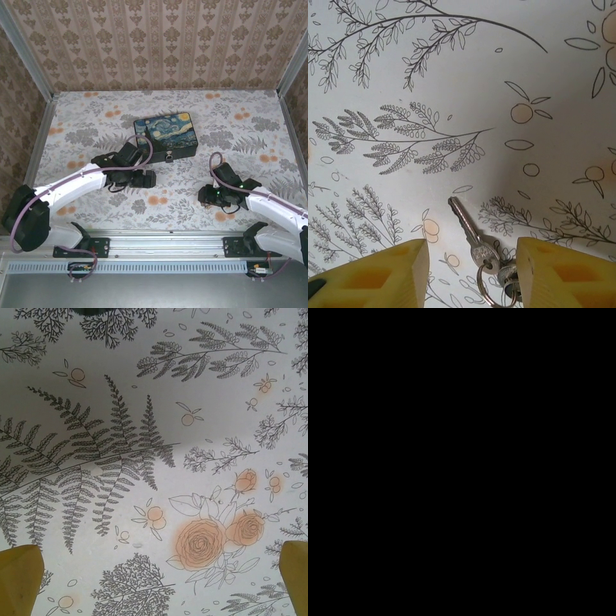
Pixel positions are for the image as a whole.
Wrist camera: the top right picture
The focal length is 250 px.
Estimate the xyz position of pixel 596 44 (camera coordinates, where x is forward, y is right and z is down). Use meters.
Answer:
(0.081, 0.045, -0.036)

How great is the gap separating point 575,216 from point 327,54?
0.145 metres

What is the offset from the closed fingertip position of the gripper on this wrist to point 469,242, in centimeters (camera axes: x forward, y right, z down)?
(2.7, 0.0, 0.7)

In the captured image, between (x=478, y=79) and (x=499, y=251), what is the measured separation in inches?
3.01

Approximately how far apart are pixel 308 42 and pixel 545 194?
0.146 meters

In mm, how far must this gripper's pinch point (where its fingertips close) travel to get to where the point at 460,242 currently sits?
31

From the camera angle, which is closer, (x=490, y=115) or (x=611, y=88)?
(x=611, y=88)

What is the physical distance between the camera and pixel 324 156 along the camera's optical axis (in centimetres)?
15.3

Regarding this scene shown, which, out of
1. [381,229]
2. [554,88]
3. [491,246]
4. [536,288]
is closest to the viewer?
[536,288]

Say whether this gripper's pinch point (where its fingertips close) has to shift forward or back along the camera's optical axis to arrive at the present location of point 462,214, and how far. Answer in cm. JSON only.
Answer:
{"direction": "forward", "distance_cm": 2.5}

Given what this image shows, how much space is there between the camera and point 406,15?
10.9 cm

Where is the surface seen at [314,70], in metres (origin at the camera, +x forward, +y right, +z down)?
(0.141, -0.083, -0.047)

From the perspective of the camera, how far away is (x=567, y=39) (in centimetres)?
8.4

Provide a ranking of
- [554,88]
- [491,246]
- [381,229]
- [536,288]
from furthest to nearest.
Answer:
[381,229], [491,246], [554,88], [536,288]

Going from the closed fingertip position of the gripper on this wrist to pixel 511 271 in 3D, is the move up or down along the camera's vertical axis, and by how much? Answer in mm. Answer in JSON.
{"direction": "down", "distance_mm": 18}

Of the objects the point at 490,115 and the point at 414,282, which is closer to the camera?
the point at 414,282

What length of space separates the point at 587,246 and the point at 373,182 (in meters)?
0.110

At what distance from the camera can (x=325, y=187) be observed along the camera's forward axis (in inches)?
6.28

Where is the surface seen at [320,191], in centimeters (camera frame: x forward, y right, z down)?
(16.3, -9.1, 2.4)

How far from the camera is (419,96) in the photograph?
0.115m

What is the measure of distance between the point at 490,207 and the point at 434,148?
0.037 m

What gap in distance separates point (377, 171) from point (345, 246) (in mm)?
65

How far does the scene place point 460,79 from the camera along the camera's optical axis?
0.104m

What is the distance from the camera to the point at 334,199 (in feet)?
0.518

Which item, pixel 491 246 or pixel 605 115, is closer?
pixel 605 115

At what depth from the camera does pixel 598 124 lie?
86 mm

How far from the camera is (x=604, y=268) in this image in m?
0.065
